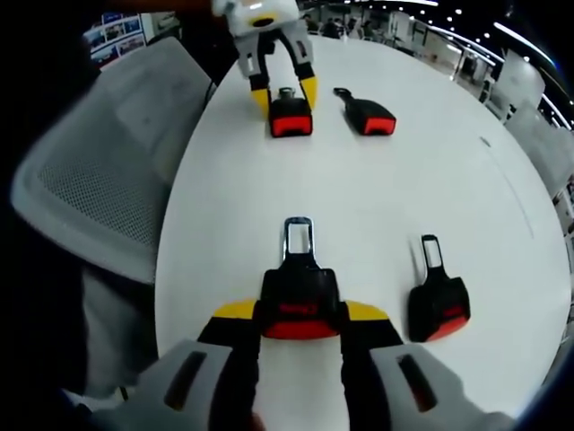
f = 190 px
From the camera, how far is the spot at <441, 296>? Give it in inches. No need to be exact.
4in
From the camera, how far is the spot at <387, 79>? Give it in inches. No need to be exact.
14in
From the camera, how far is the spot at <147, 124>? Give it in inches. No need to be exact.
7in
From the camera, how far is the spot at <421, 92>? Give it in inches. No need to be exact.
13in
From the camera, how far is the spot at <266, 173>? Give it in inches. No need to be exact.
7in
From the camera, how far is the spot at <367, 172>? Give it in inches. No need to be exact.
7in
